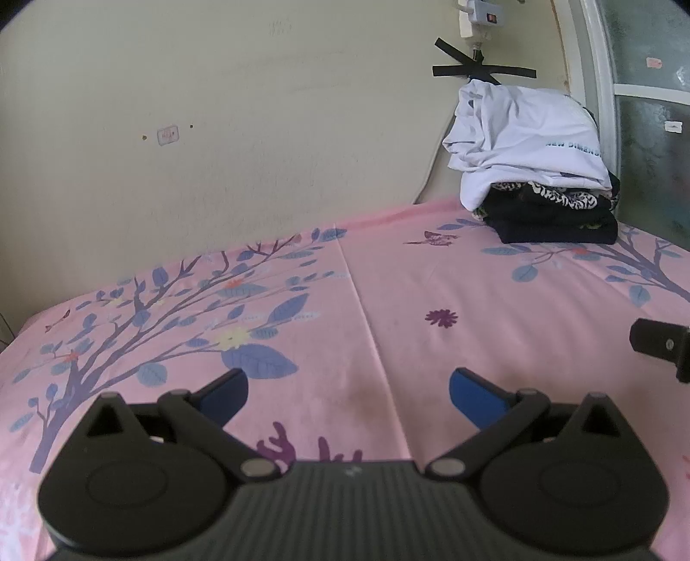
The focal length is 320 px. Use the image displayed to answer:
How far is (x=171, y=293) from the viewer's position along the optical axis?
1.229 feet

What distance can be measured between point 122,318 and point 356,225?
1.151ft

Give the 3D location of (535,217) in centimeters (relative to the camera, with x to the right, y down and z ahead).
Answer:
(21.7, -9.7, 32.8)

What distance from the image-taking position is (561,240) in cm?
33.0

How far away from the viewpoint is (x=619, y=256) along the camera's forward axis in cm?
27.7

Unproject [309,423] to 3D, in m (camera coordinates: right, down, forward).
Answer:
(-0.023, 0.068, 0.172)

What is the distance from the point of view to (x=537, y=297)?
24.0 centimetres

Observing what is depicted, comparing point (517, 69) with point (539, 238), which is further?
point (517, 69)

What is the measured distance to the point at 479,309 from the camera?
240 mm

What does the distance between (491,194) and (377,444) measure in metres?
0.34

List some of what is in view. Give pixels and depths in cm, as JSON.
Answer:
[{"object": "pink sheet", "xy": [388, 301], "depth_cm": 27.4}, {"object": "cream wall", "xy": [215, 129], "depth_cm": 37.1}]

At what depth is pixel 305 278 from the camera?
34.6 cm

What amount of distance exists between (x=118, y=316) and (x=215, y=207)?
0.20 m

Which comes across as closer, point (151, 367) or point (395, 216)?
point (151, 367)

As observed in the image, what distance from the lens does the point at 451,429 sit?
0.15m

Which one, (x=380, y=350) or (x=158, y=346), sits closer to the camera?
(x=380, y=350)

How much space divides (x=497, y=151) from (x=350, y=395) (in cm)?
34.2

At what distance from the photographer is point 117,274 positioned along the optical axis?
16.80 inches
